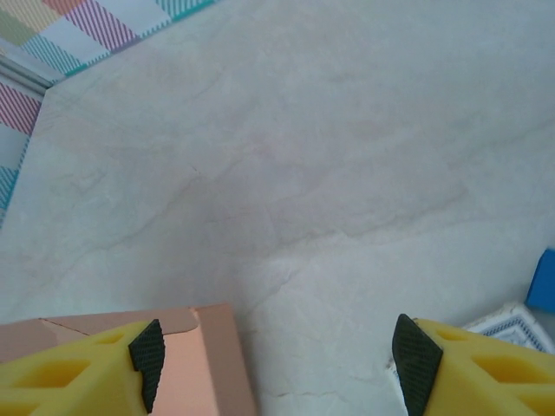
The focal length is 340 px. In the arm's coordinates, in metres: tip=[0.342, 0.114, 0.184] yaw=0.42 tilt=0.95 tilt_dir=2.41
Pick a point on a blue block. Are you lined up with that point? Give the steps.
Blue block: pixel (540, 298)
Where the gripper would land, going straight down: (405, 340)
Gap right in the image ≈ 0.078 m
Gap up in the image ≈ 0.019 m
Image right, in the arm's axes = (cos(yaw), sin(yaw)) = (cos(0.42), sin(0.42)) = (0.913, 0.408)
Image up, in the arm's axes = (-sin(yaw), cos(yaw)) = (-0.408, 0.913)
Move = gap right × image right + gap up × image up = 0.078 × (0.913, 0.408) + 0.019 × (-0.408, 0.913) = (0.063, 0.049) m
New position = tip + move = (0.342, 0.114) + (0.063, 0.049) = (0.405, 0.163) m
Length of the move = √(0.063² + 0.049²) = 0.080 m
Lined up (within 0.02 m)? 0.080 ≥ 0.02, so no
